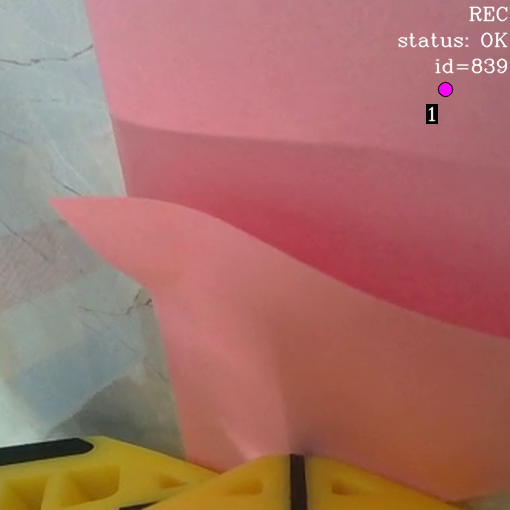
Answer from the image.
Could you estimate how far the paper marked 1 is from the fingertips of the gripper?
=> Around 6.6 centimeters.
